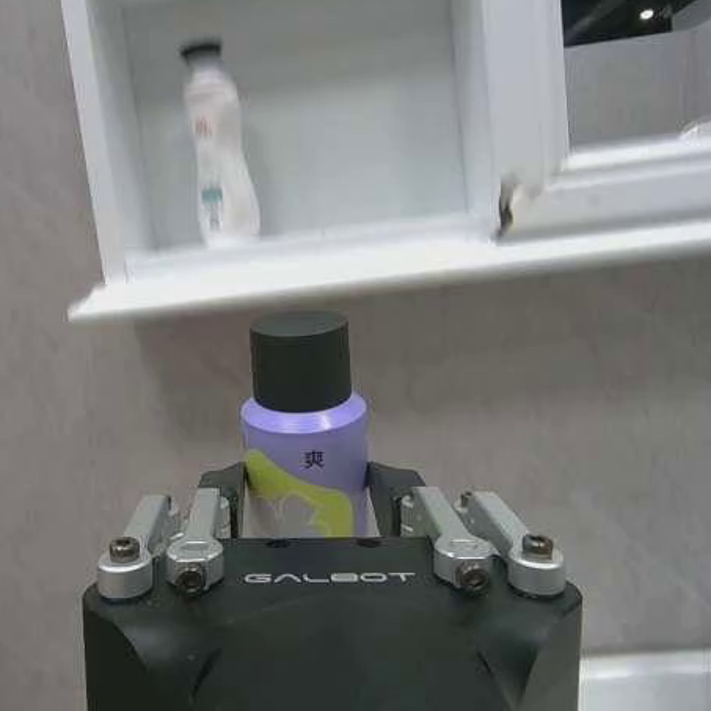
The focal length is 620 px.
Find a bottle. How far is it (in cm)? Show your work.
Location: (228, 200)
Edges: (207, 39), (232, 245)
Size in pixels = √((232 - 207)² + (245 - 39)²) = 208 px
True size ≈ 15.1 cm
Distance = focal length · true size / size in pixels = 620 · 15.1 / 208 = 45.0 cm
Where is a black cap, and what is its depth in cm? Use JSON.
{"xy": [203, 51], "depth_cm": 44.5}
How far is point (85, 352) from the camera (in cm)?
55.2
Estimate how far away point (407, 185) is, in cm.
50.9
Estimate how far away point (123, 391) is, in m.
0.554
